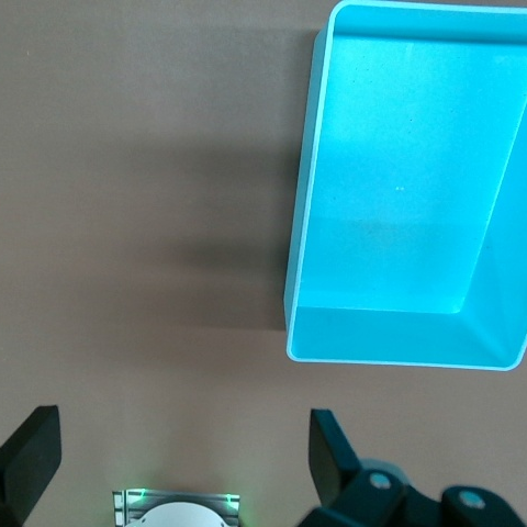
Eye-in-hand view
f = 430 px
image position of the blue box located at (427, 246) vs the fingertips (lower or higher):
higher
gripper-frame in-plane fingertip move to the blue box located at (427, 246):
right by 25.8 centimetres / up by 4.3 centimetres
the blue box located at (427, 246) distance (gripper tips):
42.1 centimetres
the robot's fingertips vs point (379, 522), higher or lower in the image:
higher
